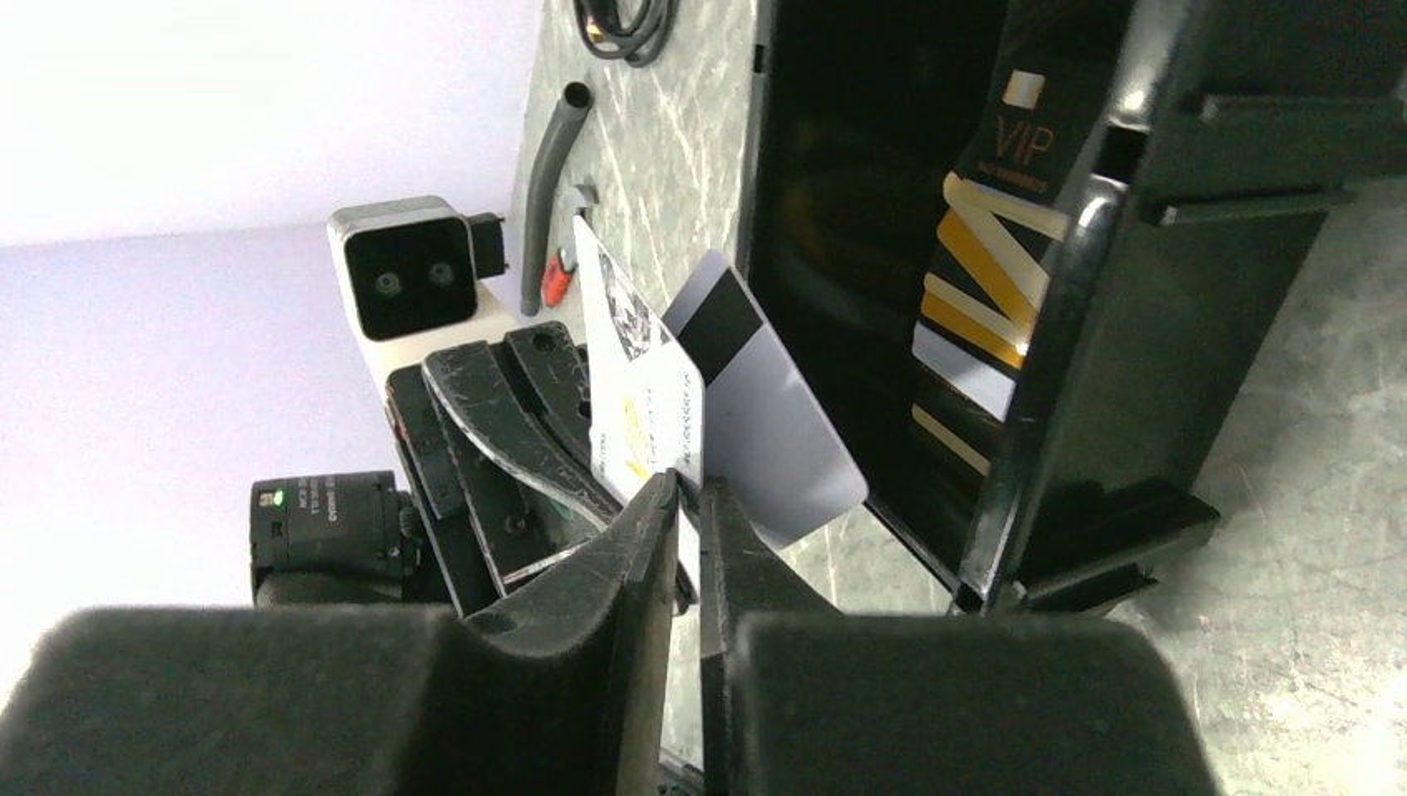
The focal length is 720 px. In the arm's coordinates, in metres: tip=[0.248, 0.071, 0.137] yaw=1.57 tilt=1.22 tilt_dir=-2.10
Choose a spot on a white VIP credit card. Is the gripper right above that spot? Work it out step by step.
White VIP credit card: pixel (774, 446)
Where the gripper would land: (1121, 397)
Gap right in the picture ≈ 0.014 m (measured parallel to the ground, though from here the point appears left of the landing spot)
Gap up in the picture ≈ 0.012 m (measured parallel to the ground, though from here the point appears below the landing spot)
Picture right, in the arm's axes = (cos(yaw), sin(yaw)) = (cos(1.57), sin(1.57)) = (0.001, 1.000)
Picture up, in the arm's axes = (-sin(yaw), cos(yaw)) = (-1.000, 0.001)
Move = gap right × picture right + gap up × picture up = 0.014 × (0.001, 1.000) + 0.012 × (-1.000, 0.001) = (-0.012, 0.014) m
Target = tip + move = (0.248, 0.071) + (-0.012, 0.014) = (0.236, 0.085) m
Length of the move = √((-0.012)² + 0.014²) = 0.018 m
Lined up (within 0.02 m)? 0.018 < 0.02, so yes
